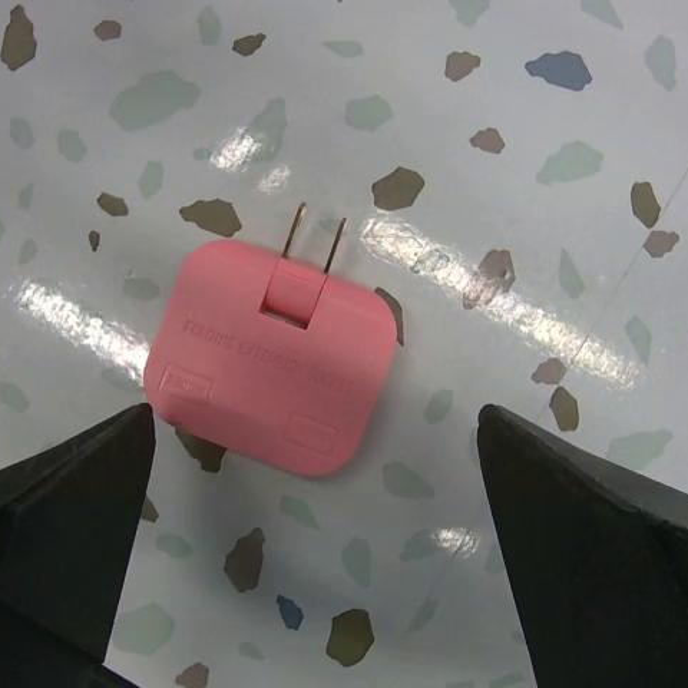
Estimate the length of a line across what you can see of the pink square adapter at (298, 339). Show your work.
Real size: about 6.4 cm
Endpoints: (173, 290), (386, 374)
Size in pixels = sqrt((386 - 173)^2 + (374 - 290)^2) = 229 px
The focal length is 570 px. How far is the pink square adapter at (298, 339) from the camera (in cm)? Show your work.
Depth = focal length * real size / size in pixels = 570 * 6.4 / 229 = 15.9 cm
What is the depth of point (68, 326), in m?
0.176
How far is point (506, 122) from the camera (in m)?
0.169
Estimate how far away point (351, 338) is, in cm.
15.8
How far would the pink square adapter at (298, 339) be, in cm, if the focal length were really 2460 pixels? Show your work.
Depth = focal length * real size / size in pixels = 2460 * 6.4 / 229 = 68.8 cm
